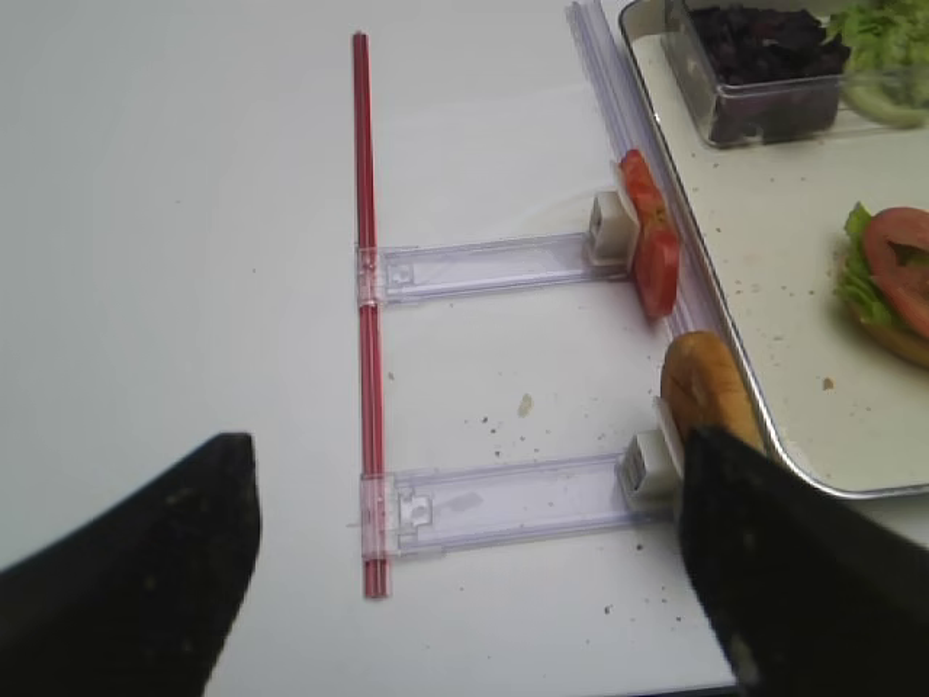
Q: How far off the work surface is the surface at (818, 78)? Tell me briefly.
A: It's 0.042 m up.
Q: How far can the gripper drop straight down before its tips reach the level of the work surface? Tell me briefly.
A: I'd estimate 0.209 m.
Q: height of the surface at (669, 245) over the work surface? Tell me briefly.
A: Its height is 0.052 m.
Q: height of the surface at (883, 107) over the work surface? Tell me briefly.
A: Its height is 0.017 m.
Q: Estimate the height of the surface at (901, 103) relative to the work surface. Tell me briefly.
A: It's 0.019 m up.
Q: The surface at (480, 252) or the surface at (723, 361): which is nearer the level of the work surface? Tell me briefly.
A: It's the surface at (480, 252).
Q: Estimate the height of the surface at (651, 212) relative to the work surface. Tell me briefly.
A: Its height is 0.051 m.
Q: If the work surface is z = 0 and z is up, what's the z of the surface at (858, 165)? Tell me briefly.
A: Its height is 0.000 m.
